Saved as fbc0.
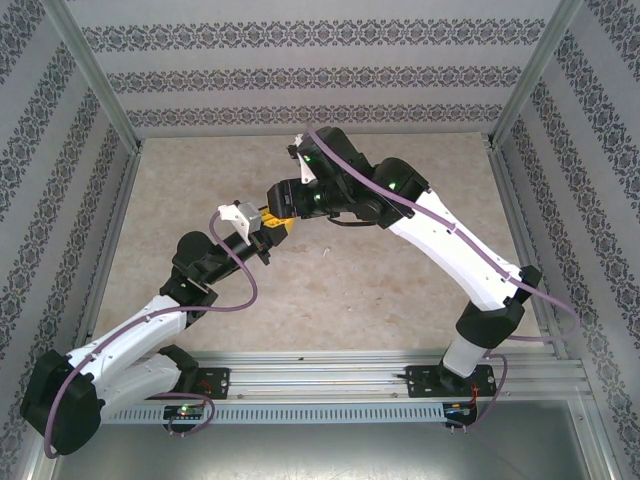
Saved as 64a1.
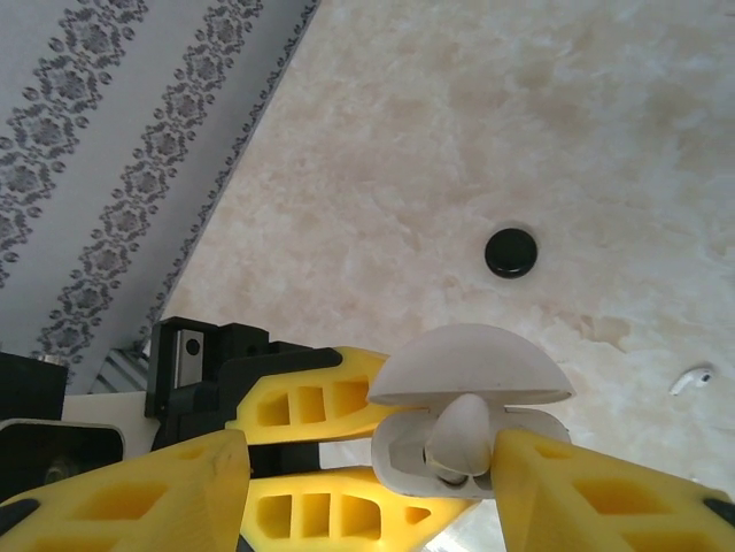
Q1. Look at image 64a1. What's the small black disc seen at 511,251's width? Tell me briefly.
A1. About 48 millimetres, judging by the image.

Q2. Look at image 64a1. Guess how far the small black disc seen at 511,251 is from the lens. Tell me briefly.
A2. 426 millimetres, roughly.

